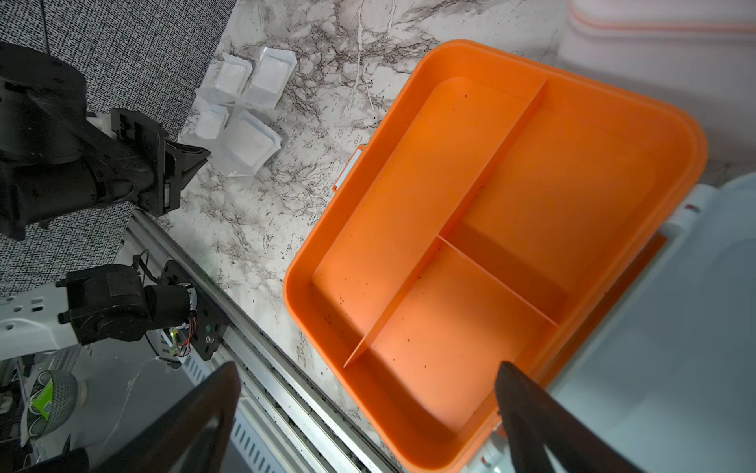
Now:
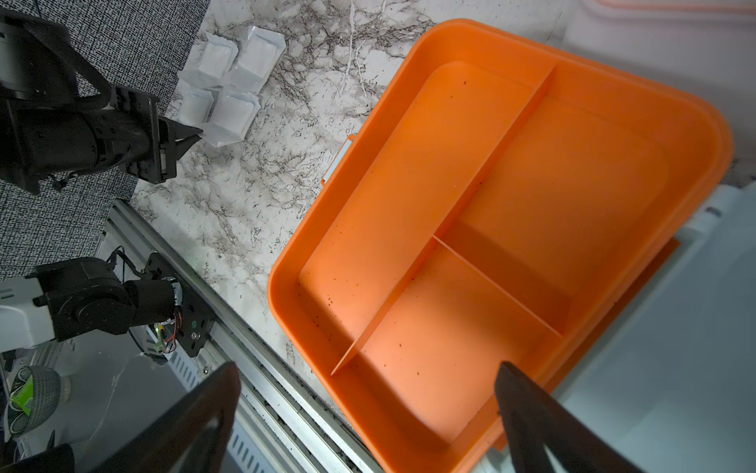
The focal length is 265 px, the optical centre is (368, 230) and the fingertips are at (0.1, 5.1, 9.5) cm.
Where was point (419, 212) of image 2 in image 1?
[425, 214]
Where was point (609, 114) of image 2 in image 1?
[598, 122]
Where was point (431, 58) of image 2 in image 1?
[434, 75]
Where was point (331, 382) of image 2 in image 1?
[344, 375]
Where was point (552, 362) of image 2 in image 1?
[550, 350]
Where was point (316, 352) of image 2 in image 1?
[328, 347]
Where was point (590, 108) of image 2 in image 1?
[580, 117]
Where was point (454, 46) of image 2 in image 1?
[455, 64]
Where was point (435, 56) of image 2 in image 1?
[437, 73]
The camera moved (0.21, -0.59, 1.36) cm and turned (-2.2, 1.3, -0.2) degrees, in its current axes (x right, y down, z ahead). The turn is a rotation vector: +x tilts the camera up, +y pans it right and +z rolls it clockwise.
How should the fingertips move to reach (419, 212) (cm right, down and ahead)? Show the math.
In image 1: (425, 214)
Lens distortion: small
Corrected for the turn = (425, 214) rotated by (2.2, -1.3, 0.2) degrees = (419, 204)
Parallax in y = 204 - 212 = -8 px, too small to triangulate
Depth ~ 18.0 cm
Right of the camera = (x - centre x) * depth / focal length = (419 - 368) * 18.0 / 265 = 3.5 cm
Down from the camera = (y - centre y) * depth / focal length = (212 - 230) * 18.0 / 265 = -1.2 cm
Offset = (right, down, depth) - fingertips = (3.5, -1.2, 18.0) - (0.1, 5.1, 9.5) = (3.4, -6.3, 8.5) cm
Between the fingers? no
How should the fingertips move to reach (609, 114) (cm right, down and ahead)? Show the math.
In image 1: (598, 122)
Lens distortion: small
Corrected for the turn = (598, 122) rotated by (2.2, -1.3, 0.2) degrees = (592, 113)
Parallax in x = 592 - 609 = -17 px
Pixels from centre = 592 - 368 = 224 px
Depth = (focal length * move right - pixels from centre * move ahead) / parallax = (265 * 0.21 - 224 * 1.36) / (-17) = (55.65 - 304.64) / (-17) = -248.99 / (-17) = 14.6 cm
Right of the camera ~ 13.4 cm
Down from the camera ~ -6.0 cm
Offset = (right, down, depth) - fingertips = (13.4, -6.0, 14.6) - (0.1, 5.1, 9.5) = (13.3, -11.1, 5.1) cm
Between the fingers? no
